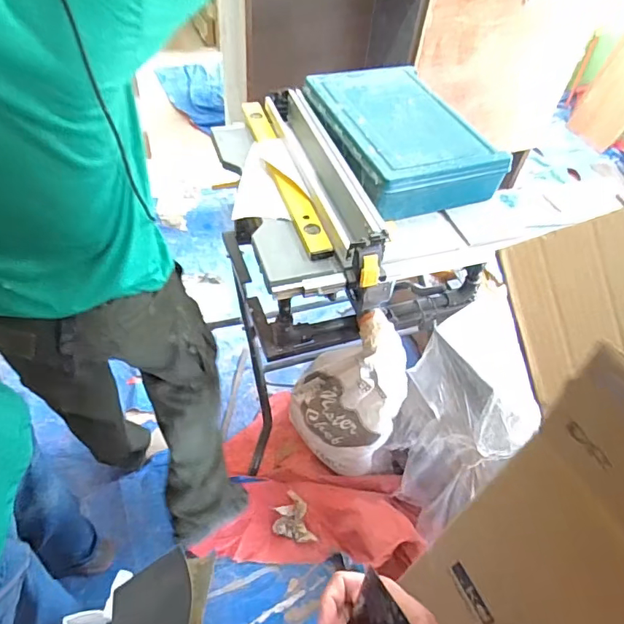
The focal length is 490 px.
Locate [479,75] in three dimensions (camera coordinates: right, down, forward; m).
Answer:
(0.698, -0.988, 2.037)

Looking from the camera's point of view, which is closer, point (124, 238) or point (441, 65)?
point (124, 238)

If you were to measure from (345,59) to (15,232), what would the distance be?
180.1 centimetres

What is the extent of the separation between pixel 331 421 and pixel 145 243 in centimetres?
68.3

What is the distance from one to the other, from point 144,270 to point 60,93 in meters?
0.336

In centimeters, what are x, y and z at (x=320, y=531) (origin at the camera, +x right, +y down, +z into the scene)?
(2.5, 64.4, 143.5)

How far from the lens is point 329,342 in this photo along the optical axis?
121.6 cm

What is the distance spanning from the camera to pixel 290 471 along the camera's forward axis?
1.560 metres

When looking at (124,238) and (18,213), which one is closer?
(18,213)

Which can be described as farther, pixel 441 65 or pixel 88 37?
pixel 441 65

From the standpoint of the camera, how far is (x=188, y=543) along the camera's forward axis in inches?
47.49

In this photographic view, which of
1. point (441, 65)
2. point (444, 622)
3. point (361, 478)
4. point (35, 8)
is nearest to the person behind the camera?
point (35, 8)

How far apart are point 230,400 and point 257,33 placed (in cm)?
122.9

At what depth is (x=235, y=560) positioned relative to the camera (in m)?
1.377

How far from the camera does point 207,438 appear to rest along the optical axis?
4.096 feet

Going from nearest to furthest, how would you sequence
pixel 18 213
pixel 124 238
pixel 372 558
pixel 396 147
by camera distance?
pixel 18 213 → pixel 124 238 → pixel 396 147 → pixel 372 558

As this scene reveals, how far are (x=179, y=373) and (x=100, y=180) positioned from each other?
1.778 ft

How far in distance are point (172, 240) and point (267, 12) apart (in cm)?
102.1

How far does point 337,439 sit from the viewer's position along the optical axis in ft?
4.322

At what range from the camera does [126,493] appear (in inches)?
58.41

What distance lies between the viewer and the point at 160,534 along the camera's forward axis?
145.1cm

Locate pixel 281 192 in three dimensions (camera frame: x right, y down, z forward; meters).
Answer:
(-0.070, -0.269, 1.102)

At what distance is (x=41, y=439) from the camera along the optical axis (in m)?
1.494
